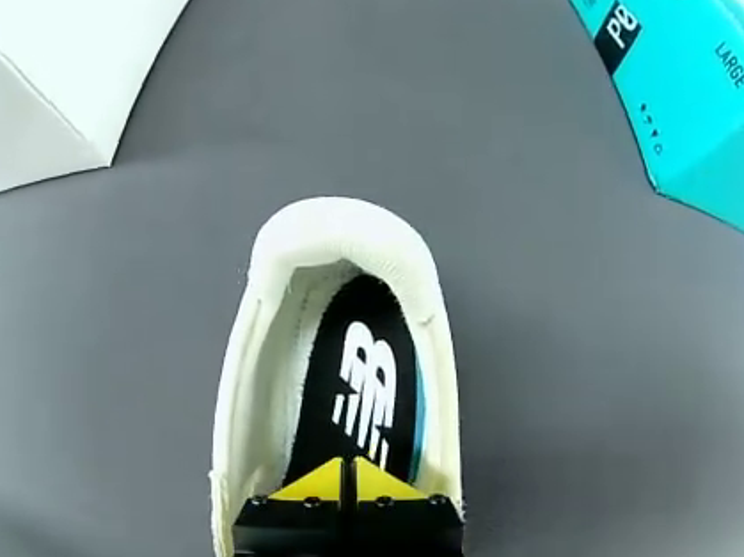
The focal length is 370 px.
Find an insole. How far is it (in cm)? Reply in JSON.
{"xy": [363, 396], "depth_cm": 14.0}
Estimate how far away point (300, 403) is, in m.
0.14
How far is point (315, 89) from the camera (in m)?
0.22
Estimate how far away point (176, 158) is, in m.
0.21
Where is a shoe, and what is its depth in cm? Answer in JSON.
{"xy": [338, 364], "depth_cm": 13.9}
